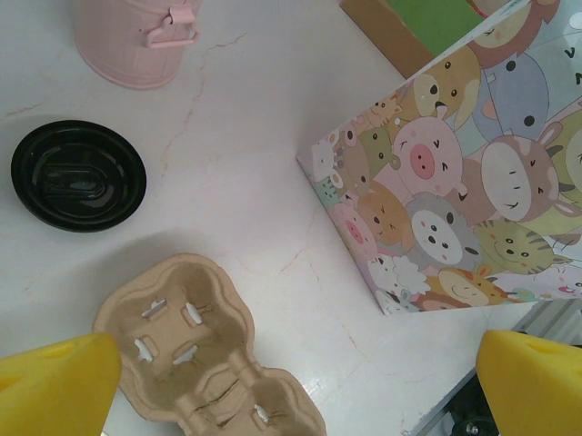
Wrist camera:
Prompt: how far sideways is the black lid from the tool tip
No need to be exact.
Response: Left 17 cm

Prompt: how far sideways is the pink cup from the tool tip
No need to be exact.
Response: Left 13 cm

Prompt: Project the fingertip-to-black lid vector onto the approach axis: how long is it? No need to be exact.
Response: 20 cm

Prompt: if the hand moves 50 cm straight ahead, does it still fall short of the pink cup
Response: No

